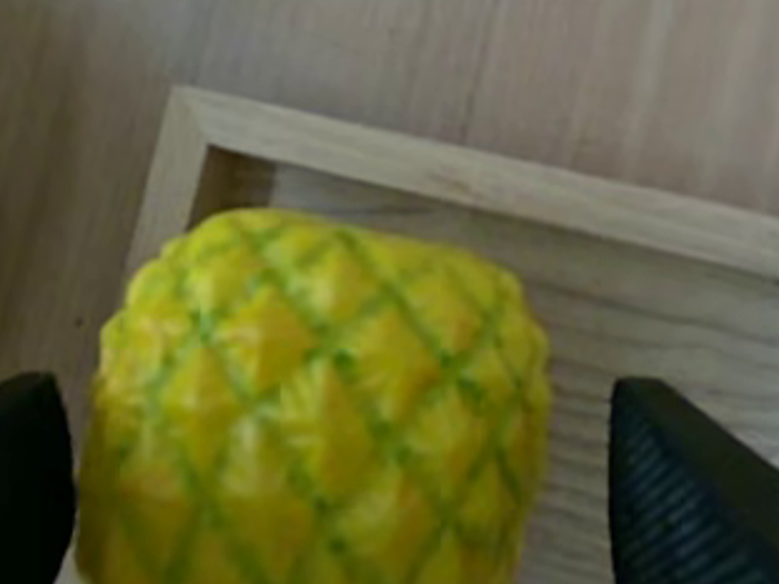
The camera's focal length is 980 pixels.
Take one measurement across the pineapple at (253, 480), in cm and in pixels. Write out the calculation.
True size: about 5.4 cm
Edge pixels: (78, 474), (541, 490)
Size in pixels = sqrt((541 - 78)^2 + (490 - 474)^2) = 463 px
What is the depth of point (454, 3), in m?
0.174
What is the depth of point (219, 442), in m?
0.102
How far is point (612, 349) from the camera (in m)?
0.155
